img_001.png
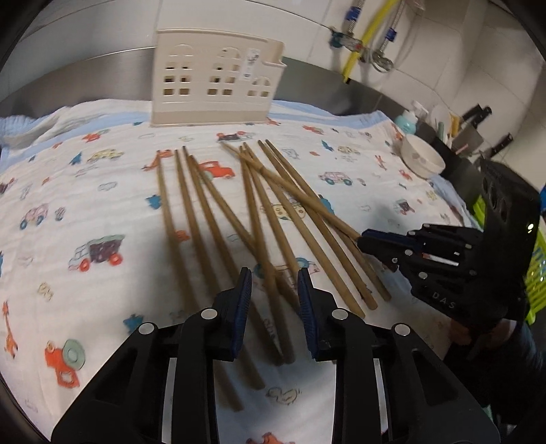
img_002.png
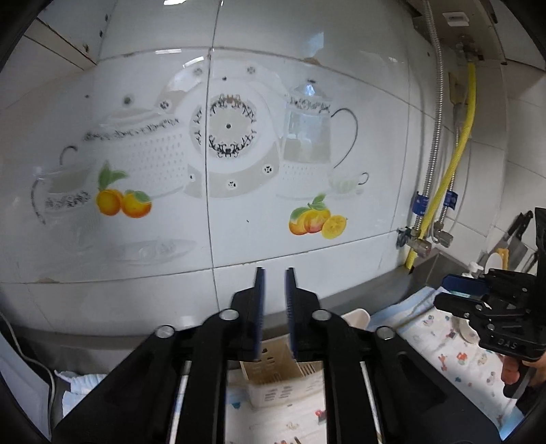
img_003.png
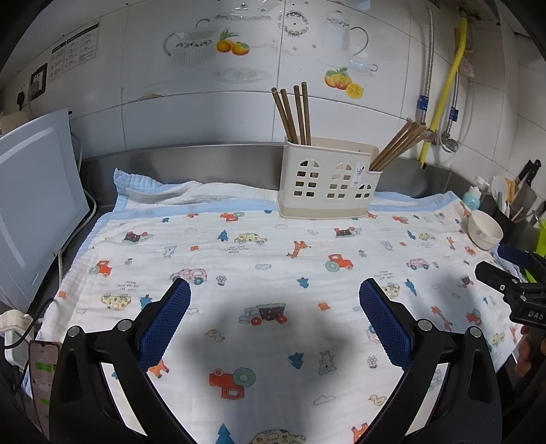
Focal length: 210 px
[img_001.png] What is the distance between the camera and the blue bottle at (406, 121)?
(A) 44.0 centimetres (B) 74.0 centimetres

A

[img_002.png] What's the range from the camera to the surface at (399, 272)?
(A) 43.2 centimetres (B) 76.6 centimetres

A

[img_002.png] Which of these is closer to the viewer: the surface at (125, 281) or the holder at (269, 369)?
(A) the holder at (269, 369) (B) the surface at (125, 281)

B

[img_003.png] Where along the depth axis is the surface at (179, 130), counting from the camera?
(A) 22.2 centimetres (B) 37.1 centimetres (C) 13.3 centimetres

B

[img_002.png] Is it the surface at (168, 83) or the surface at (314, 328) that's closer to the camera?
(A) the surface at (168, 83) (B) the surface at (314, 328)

B

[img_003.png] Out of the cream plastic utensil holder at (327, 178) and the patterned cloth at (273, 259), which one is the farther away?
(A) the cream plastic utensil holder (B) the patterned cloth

A

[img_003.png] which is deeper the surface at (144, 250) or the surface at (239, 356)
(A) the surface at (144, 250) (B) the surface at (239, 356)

A

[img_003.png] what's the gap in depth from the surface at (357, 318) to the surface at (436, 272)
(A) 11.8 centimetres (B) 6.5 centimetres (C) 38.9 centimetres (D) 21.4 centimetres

B

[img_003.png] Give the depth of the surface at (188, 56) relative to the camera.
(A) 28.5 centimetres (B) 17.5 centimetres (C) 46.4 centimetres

A

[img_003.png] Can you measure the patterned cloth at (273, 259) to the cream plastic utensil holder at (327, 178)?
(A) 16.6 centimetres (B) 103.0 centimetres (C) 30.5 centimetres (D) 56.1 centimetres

A

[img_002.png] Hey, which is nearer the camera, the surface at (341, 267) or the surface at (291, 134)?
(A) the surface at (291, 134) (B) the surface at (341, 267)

A

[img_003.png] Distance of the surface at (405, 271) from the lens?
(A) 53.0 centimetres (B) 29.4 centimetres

B

